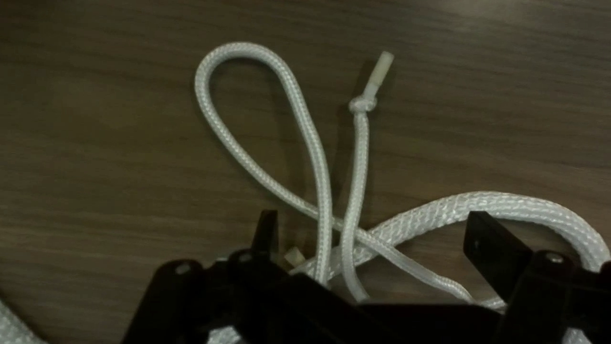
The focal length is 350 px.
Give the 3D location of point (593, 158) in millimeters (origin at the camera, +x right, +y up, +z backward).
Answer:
(156, 9, -191)

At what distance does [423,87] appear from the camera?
17.2cm

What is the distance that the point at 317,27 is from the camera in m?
0.162

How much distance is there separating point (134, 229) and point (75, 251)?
32 mm

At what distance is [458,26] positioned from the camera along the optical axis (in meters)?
0.167

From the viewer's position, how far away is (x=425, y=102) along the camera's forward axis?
17.4 centimetres

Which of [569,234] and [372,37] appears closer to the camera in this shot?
[372,37]

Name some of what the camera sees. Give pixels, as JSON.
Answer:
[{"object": "rope knot", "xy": [362, 104]}, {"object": "white ropes", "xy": [325, 196]}]

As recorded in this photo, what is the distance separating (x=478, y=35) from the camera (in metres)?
0.169

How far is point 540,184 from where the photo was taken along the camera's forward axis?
19.1cm

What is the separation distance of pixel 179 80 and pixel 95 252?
0.097 m

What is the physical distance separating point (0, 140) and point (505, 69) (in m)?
0.243

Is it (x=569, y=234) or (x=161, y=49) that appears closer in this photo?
(x=161, y=49)

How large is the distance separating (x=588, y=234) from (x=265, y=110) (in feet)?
0.593

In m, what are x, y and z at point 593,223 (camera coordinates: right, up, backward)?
(0.164, -0.029, -0.201)

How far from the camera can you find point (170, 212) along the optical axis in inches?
6.95

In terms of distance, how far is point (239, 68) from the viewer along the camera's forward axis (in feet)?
0.535
